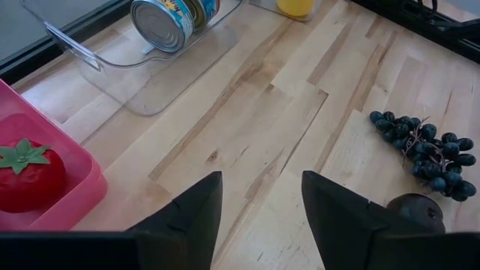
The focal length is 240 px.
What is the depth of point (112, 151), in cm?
29.8
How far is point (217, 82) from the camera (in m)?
0.37
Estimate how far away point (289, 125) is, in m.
0.35
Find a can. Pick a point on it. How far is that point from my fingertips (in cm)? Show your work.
Where the fingertips would meet: at (264, 179), depth: about 11.0 cm
Can: at (162, 19), depth: about 32.5 cm
Forward = object depth - fingertip depth = 32.5 - 11.0 = 21.5 cm
Right of the fingertips: about -11.8 cm
Down from the fingertips: about -17.7 cm
Straight-line distance = sqrt(forward^2 + right^2 + down^2) = sqrt(21.5^2 + (-11.8)^2 + (-17.7)^2) = 30.2 cm
